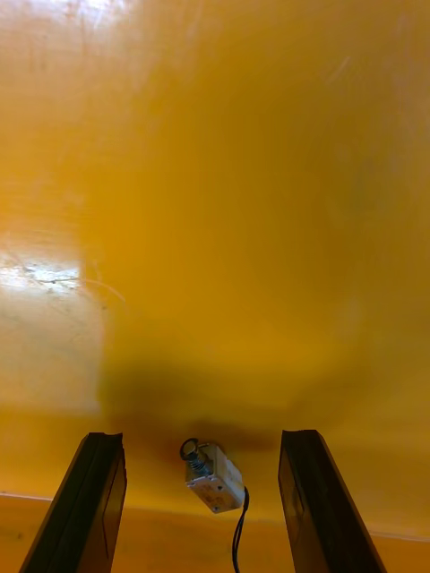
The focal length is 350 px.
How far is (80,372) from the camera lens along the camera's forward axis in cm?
9.3

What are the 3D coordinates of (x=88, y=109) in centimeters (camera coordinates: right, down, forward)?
(-2.1, -2.9, 6.1)

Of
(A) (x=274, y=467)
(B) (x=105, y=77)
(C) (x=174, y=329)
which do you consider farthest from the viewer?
(A) (x=274, y=467)

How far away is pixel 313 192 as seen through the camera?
6.7cm

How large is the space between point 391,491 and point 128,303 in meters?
0.12

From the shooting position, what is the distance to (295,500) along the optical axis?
83 millimetres

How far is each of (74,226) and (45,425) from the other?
6.8 centimetres

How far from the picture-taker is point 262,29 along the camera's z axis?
0.05 meters

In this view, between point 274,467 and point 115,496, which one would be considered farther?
point 274,467

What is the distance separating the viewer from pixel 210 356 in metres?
0.09

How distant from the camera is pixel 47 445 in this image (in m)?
0.11

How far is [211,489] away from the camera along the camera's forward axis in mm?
106

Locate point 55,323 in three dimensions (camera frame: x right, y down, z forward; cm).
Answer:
(-3.7, 1.1, 8.5)

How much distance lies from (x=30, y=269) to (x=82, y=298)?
13mm

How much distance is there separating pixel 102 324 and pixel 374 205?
0.07m

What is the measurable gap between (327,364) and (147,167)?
2.55 inches

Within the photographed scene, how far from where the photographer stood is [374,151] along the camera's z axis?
63 mm

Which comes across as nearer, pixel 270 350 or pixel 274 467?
pixel 270 350

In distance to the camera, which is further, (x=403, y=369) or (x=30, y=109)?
(x=403, y=369)

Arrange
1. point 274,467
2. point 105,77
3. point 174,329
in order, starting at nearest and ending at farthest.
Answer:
point 105,77, point 174,329, point 274,467

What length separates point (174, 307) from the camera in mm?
81

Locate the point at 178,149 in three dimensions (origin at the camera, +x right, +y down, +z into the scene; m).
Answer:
(-0.005, -0.023, 0.063)

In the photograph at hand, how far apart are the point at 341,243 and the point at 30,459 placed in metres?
0.12
